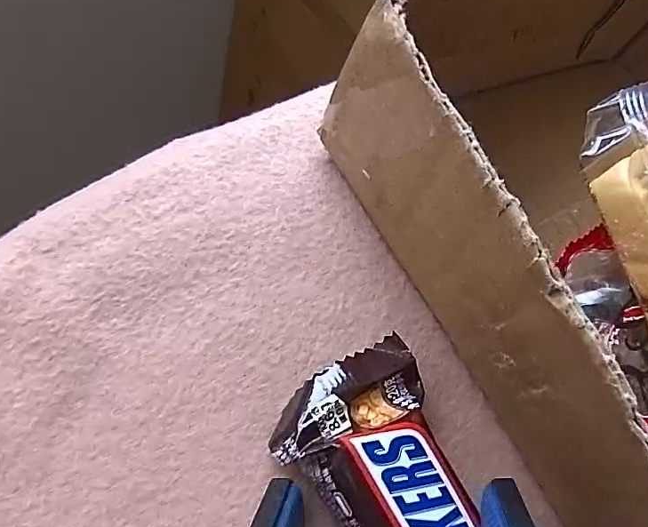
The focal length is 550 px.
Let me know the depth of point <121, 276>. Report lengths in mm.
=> 133 millimetres
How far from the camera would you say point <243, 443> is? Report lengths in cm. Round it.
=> 12 centimetres
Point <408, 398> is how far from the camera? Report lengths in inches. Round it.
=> 5 inches
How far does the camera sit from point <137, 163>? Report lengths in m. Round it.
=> 0.15 metres
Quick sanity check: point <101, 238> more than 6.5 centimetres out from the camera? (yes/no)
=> yes
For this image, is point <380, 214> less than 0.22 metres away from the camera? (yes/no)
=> yes
